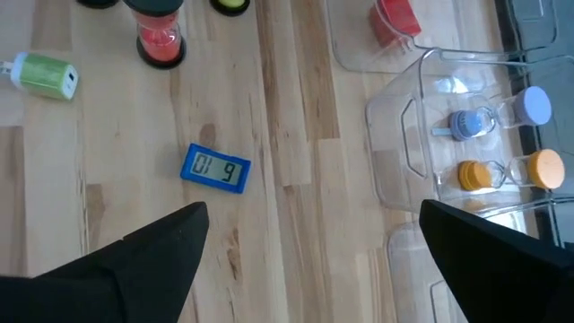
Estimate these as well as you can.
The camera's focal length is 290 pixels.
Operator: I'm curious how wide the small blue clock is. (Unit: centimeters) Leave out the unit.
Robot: 3
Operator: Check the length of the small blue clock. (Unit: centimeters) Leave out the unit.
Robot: 6
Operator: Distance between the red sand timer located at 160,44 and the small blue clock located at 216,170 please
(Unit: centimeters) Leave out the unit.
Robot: 13
